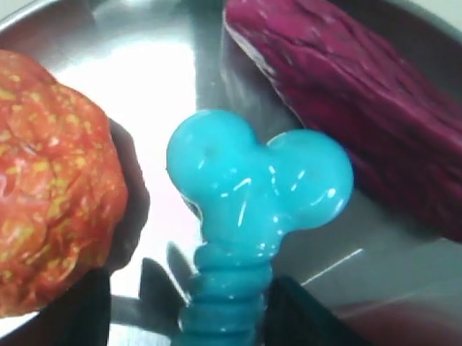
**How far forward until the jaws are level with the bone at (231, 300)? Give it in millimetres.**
Around 6 millimetres.

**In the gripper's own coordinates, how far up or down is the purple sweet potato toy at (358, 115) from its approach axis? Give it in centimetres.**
5.1 centimetres up.

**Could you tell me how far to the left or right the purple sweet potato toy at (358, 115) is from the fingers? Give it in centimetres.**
5.1 centimetres right.

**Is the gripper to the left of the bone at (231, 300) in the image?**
Yes.

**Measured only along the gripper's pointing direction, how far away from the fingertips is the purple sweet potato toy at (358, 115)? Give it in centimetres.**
Around 2.7 centimetres.

